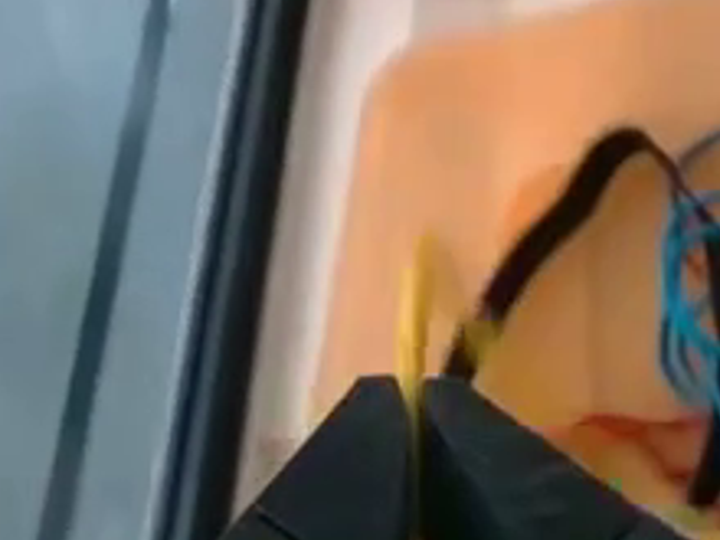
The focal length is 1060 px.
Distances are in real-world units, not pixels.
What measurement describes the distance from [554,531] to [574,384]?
0.242m

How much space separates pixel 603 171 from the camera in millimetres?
318

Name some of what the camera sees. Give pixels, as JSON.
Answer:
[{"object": "yellow band", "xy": [414, 312]}]

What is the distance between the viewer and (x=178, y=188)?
183.2cm

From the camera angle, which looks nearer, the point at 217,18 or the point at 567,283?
the point at 567,283

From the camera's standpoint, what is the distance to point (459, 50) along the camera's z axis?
377mm

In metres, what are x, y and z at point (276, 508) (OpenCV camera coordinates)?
(-0.006, 0.017, 0.076)

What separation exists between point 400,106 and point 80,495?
1465 mm

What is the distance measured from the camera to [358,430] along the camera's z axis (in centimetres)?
9.1

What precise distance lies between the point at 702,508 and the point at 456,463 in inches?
7.58

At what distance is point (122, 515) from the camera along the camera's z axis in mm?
1634

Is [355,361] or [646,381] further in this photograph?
[355,361]

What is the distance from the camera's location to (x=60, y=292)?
6.303ft

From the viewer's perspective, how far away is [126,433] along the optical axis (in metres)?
1.691

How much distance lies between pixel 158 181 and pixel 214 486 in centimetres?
155.7

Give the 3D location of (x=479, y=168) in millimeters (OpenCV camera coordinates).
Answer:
(39, -34, 354)

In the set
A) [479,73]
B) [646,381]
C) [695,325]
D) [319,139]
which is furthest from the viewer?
[319,139]

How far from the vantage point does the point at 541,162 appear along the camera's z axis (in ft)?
1.128
